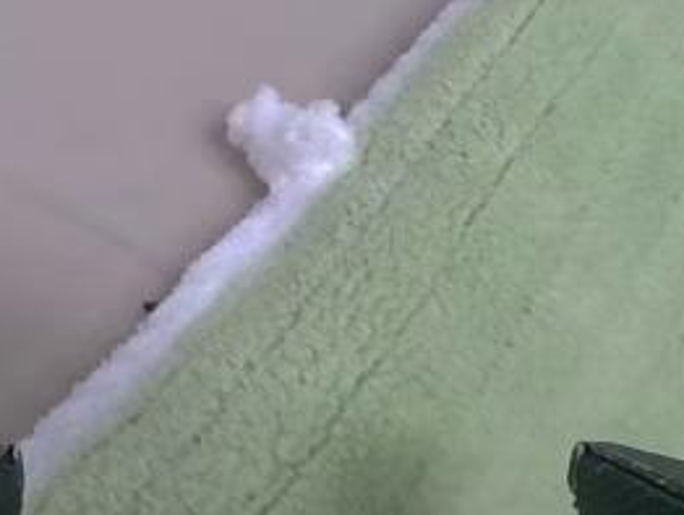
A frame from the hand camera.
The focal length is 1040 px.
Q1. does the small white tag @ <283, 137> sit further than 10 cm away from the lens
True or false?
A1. true

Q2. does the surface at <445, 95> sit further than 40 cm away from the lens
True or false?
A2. false

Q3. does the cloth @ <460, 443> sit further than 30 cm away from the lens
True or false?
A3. false

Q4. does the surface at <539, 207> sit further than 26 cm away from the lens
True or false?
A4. false

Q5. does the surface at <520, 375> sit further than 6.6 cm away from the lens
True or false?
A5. true

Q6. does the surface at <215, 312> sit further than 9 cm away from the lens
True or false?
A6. true

